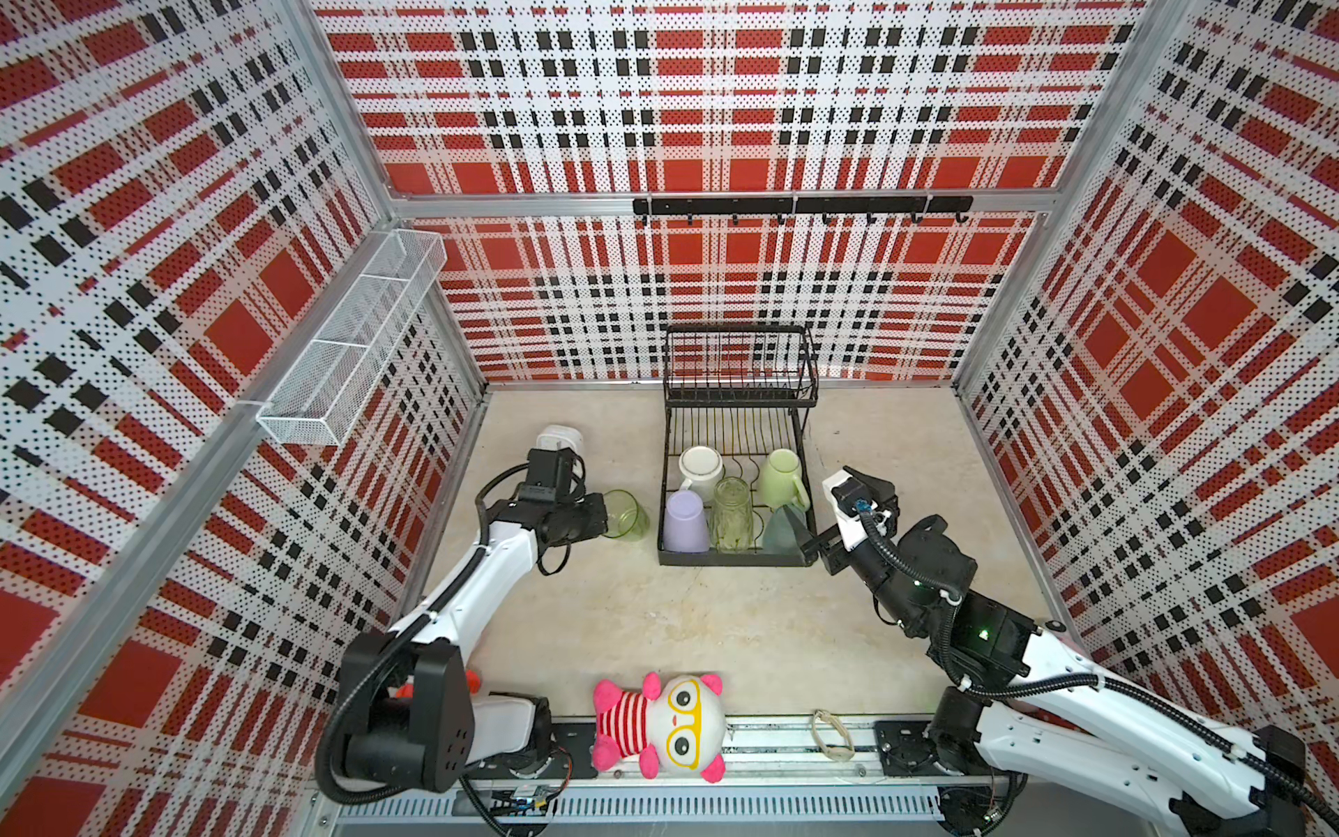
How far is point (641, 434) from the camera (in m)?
1.160
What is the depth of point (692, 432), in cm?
111.0
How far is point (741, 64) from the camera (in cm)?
76.4
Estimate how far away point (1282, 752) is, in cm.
42.1
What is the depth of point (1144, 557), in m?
0.775
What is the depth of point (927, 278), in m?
1.065
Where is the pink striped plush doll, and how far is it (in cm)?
(678, 723), 70.2 cm
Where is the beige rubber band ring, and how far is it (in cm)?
(839, 754), 73.1 cm
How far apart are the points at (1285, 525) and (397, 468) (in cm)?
129.7
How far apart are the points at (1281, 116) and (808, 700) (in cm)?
94.8
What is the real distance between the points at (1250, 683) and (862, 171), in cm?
89.4
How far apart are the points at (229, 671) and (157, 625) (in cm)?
11.5
